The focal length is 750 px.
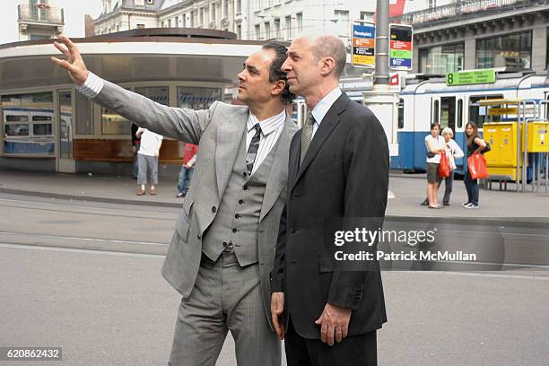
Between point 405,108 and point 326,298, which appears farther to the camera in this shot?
point 405,108

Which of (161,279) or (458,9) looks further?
(458,9)

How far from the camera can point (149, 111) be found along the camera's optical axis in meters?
3.17

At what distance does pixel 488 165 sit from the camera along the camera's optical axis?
60.3 feet

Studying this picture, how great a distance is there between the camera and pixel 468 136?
51.8 ft

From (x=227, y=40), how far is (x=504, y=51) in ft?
82.9

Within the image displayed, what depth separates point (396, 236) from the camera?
2957mm

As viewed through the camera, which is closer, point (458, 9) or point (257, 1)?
point (458, 9)

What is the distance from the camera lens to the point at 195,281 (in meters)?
3.11

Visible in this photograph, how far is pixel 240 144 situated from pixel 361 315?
0.93 metres

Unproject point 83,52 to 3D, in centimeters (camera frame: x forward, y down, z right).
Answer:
(1814, -314, -459)

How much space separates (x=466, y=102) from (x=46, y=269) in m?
18.2

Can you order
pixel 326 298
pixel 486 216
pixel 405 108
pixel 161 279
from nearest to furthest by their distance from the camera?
pixel 326 298 → pixel 161 279 → pixel 486 216 → pixel 405 108

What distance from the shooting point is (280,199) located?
10.2 feet

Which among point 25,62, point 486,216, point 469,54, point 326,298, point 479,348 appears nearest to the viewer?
point 326,298

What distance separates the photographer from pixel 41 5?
62125 mm

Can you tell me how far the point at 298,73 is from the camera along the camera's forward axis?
9.53ft

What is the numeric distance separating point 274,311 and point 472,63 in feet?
133

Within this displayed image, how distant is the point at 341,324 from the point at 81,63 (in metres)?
1.48

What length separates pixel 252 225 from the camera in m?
3.11

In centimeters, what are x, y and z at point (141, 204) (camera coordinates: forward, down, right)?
(1551, 43, -274)

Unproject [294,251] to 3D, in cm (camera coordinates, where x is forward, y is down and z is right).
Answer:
(280, 25, 7)

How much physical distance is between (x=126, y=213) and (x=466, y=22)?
3129 centimetres
